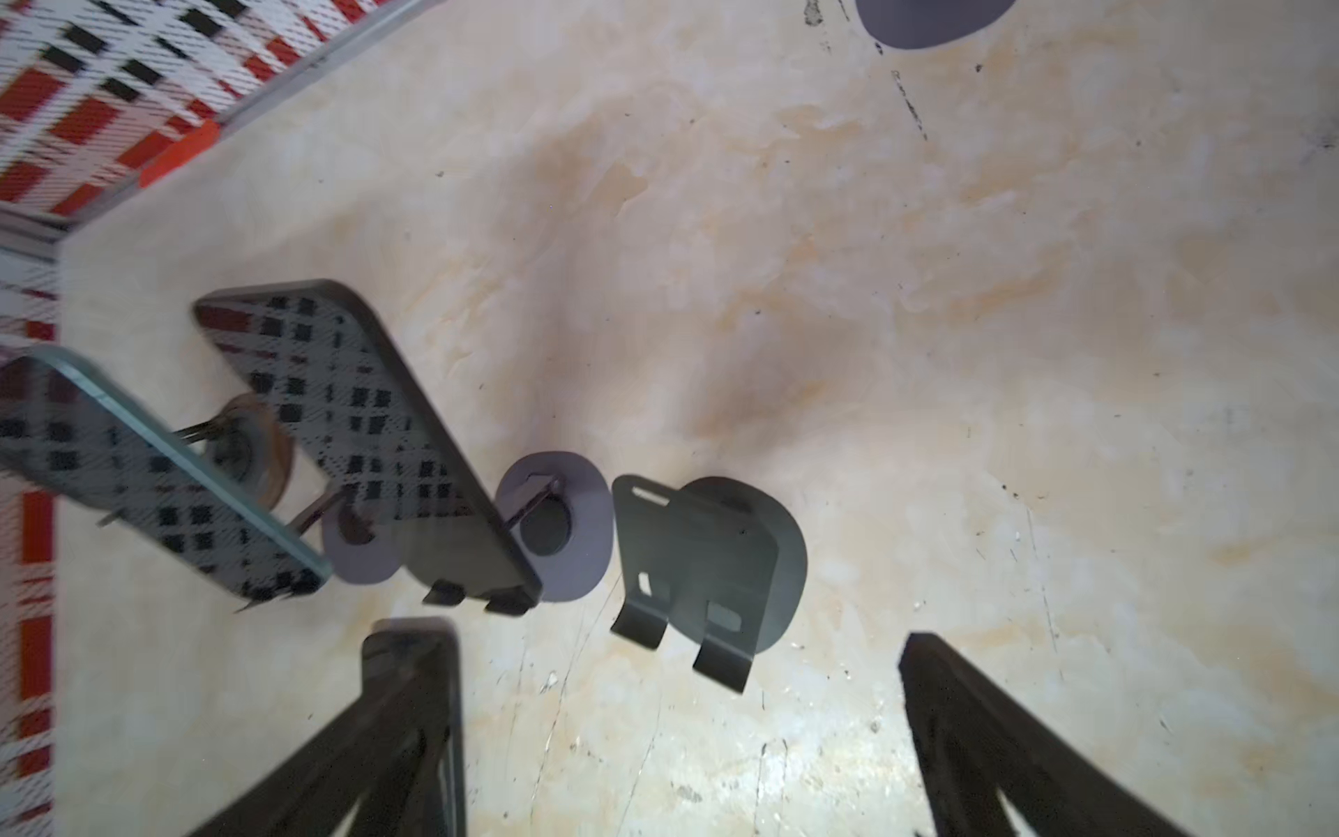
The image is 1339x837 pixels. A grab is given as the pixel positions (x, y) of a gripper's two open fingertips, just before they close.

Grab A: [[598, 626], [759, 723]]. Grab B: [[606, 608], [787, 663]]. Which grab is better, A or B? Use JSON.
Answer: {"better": "B", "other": "slips"}

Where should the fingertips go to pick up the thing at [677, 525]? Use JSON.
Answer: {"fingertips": [[612, 557], [780, 660]]}

